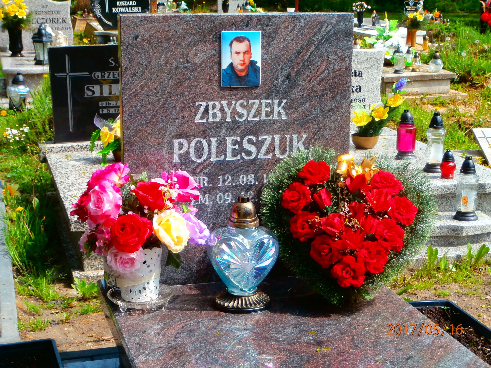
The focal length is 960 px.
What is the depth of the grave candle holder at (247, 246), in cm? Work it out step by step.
Edge pixels: (240, 194), (258, 311)
True span ≈ 31.7 cm
Apparent span = sqrt((258 - 240)^2 + (311 - 194)^2) = 118 px
Distance from the camera = focal length * true span / apparent span = 960 * 31.7 / 118 = 257.9 cm
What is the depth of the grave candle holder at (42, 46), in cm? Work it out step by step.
Edge pixels: (40, 23), (44, 64)
True span ≈ 35.6 cm
Apparent span = sqrt((44 - 40)^2 + (64 - 23)^2) = 41 px
Distance from the camera = focal length * true span / apparent span = 960 * 35.6 / 41 = 833.6 cm
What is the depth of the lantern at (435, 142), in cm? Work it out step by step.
Edge pixels: (437, 111), (432, 172)
True span ≈ 31.1 cm
Apparent span = sqrt((437 - 432)^2 + (172 - 111)^2) = 61 px
Distance from the camera = focal length * true span / apparent span = 960 * 31.1 / 61 = 489.4 cm
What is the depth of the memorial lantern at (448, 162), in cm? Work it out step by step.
Edge pixels: (447, 148), (449, 178)
True span ≈ 14.8 cm
Apparent span = sqrt((449 - 447)^2 + (178 - 148)^2) = 30 px
Distance from the camera = focal length * true span / apparent span = 960 * 14.8 / 30 = 473.6 cm
